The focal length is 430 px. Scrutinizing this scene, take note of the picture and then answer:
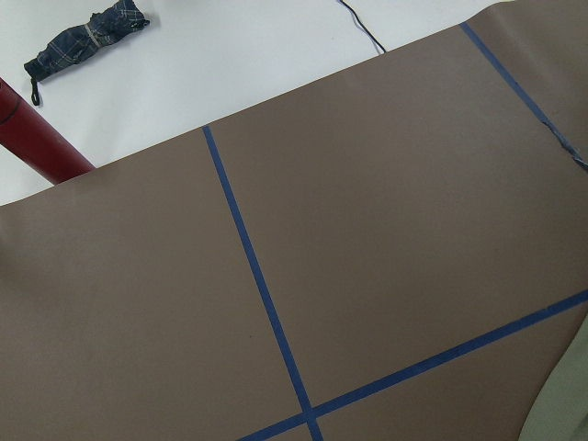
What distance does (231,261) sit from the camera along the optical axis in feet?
1.68

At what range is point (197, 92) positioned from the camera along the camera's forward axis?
30.50 inches

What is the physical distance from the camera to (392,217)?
1.667ft

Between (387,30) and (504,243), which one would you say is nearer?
(504,243)

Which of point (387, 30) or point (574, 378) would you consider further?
point (387, 30)

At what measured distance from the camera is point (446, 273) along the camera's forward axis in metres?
0.47

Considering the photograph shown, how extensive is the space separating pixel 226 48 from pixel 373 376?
64.8cm

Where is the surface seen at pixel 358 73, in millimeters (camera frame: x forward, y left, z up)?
(606, -91, 211)

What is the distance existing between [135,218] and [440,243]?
380 mm

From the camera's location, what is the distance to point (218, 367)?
463mm

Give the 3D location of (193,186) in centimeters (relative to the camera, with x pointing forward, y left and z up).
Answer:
(56.4, 13.3, 4.8)

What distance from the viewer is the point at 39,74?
836 mm

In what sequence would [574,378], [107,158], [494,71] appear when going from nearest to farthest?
[574,378]
[494,71]
[107,158]

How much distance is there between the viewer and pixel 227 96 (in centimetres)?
76.1

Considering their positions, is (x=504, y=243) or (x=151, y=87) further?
(x=151, y=87)

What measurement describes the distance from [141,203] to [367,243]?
0.30 m

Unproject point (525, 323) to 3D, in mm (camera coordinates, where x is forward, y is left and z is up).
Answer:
(439, -238, -104)

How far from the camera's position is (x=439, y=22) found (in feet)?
2.50

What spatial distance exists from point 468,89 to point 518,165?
0.13 m

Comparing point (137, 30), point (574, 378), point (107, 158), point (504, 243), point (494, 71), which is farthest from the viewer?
point (137, 30)

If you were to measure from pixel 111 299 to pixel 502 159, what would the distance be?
50.2 cm

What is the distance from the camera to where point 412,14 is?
0.78 meters

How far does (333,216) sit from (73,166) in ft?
1.29
